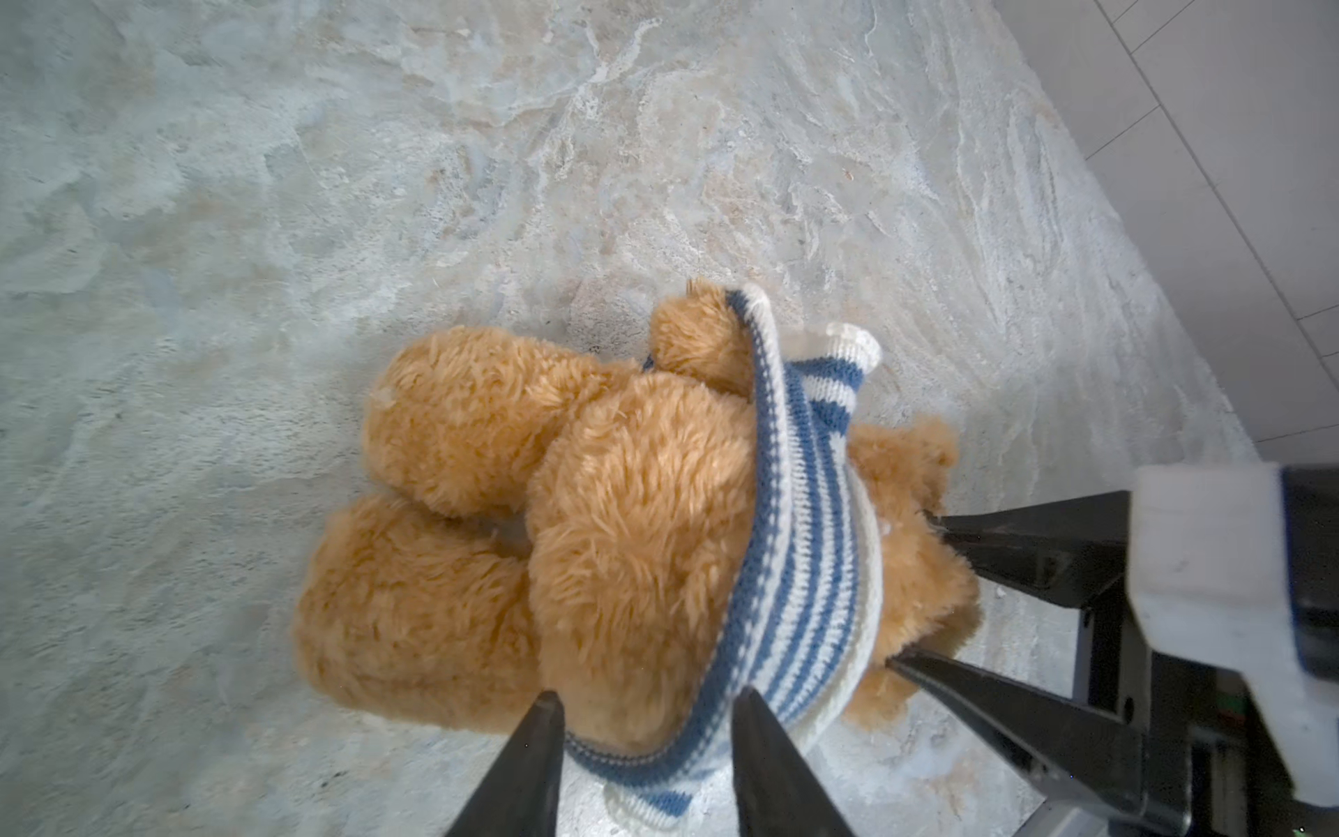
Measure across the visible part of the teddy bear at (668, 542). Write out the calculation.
Actual span ≈ 23.0 cm
Edges: (364, 425), (949, 651)
Apparent span = sqrt((949 - 364)^2 + (651 - 425)^2) = 627 px
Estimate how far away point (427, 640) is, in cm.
14.7
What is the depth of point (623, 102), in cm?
31.7
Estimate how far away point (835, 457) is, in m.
0.147
